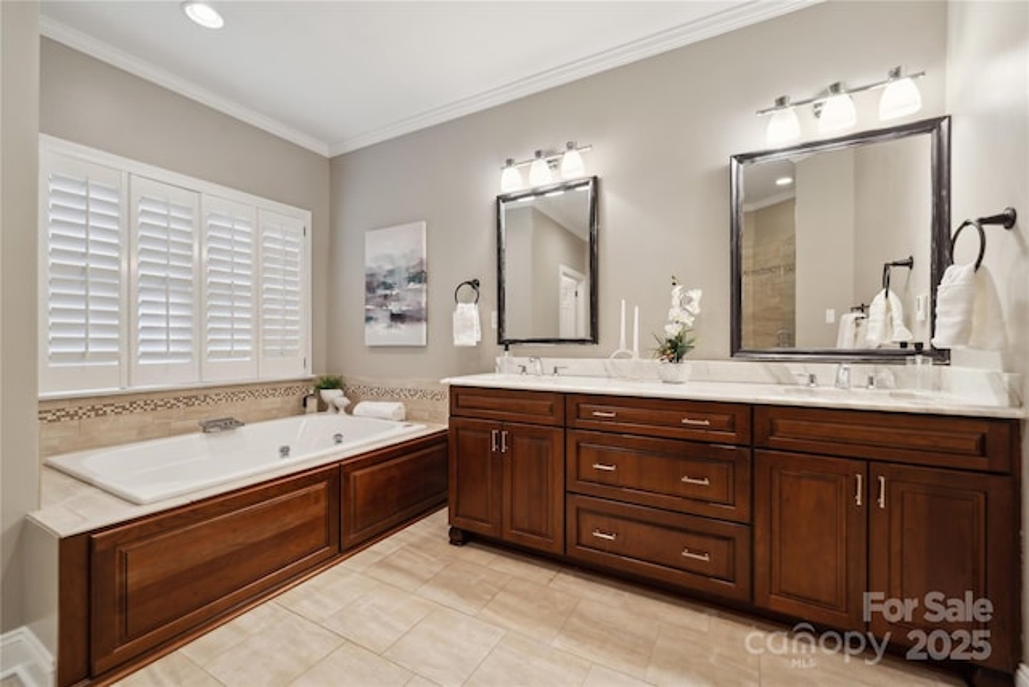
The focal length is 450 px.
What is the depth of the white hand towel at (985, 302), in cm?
151.1
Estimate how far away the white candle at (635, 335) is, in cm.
253.7
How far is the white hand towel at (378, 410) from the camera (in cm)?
332.6
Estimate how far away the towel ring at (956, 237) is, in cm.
143.8
